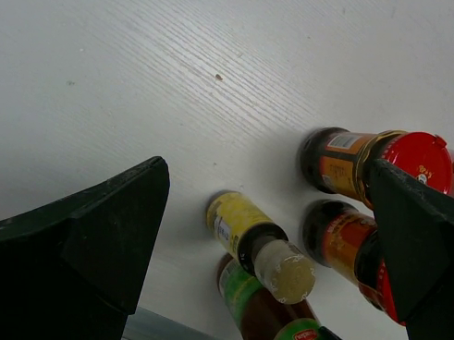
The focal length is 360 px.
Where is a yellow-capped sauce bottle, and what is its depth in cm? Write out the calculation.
Location: (253, 239)
Edge pixels: (241, 264), (278, 227)
Span in pixels = √((278 − 241)² + (264 − 227)²) = 52 px
Actual span ≈ 3.4 cm
Depth = focal length × actual span ÷ span in pixels = 360 × 3.4 ÷ 52 = 23.5 cm
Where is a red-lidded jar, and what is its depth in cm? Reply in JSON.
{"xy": [337, 156], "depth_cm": 30.2}
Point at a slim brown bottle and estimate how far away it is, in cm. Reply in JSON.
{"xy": [265, 321], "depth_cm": 22.3}
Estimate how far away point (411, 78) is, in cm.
41.7
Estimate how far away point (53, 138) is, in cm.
28.3
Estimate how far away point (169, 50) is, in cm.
31.5
